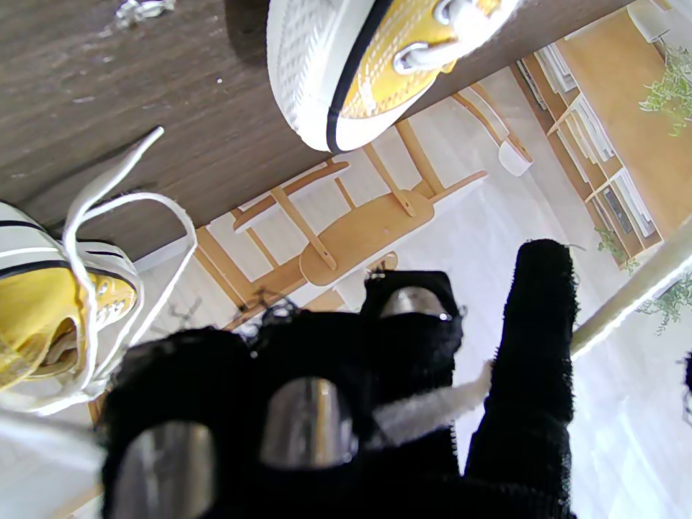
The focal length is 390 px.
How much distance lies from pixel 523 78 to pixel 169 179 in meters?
0.471

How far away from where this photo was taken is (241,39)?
143mm

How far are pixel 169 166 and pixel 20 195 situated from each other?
7.2cm

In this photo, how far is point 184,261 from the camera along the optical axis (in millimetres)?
386

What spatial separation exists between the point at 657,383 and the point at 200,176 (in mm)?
670

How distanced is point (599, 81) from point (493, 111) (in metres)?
0.161

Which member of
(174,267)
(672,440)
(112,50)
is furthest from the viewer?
(672,440)

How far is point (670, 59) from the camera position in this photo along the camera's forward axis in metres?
0.528

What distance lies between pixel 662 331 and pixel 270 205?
1.935ft

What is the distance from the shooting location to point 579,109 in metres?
0.520

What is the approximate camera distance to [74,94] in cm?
12.2

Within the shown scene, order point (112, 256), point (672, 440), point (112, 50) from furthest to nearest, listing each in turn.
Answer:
1. point (672, 440)
2. point (112, 256)
3. point (112, 50)

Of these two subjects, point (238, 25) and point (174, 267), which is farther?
point (174, 267)

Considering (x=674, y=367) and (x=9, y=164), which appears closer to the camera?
(x=9, y=164)

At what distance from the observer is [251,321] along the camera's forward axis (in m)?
0.413

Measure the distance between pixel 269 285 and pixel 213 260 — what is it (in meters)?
0.063

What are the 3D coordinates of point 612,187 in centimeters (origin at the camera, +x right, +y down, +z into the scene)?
(36.9, -9.9, 53.3)

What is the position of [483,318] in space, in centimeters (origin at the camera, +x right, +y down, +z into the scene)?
(17.9, 7.6, 50.6)

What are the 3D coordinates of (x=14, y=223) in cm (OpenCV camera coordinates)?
(-12.9, -1.4, 15.6)

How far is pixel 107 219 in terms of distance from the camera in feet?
0.810

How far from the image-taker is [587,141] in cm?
52.5

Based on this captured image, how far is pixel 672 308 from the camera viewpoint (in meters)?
0.569

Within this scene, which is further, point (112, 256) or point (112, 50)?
point (112, 256)
